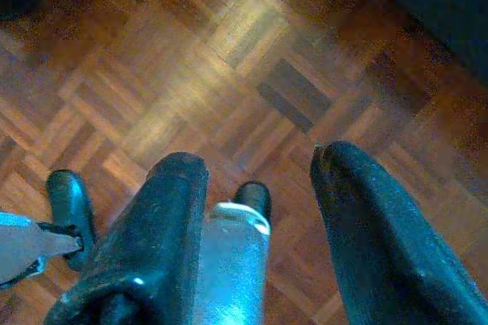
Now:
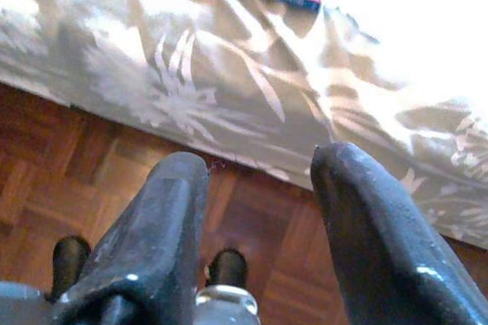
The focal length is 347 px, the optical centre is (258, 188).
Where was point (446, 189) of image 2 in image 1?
out of view
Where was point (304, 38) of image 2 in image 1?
out of view
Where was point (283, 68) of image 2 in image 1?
out of view
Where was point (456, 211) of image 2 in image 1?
out of view
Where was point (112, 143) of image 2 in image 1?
out of view
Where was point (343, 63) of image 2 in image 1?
out of view
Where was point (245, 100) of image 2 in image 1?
out of view
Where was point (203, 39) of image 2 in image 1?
out of view
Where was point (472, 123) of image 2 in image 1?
out of view
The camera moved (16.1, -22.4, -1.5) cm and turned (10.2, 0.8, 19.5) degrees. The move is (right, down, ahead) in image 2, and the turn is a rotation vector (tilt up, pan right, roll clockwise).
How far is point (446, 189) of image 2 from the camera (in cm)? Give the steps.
In image 1: out of view, so can't triangulate
Depth by eye ≈ 34.5 cm
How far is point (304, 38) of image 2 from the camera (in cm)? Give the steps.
In image 1: out of view, so can't triangulate
Depth by eye ≈ 25.6 cm
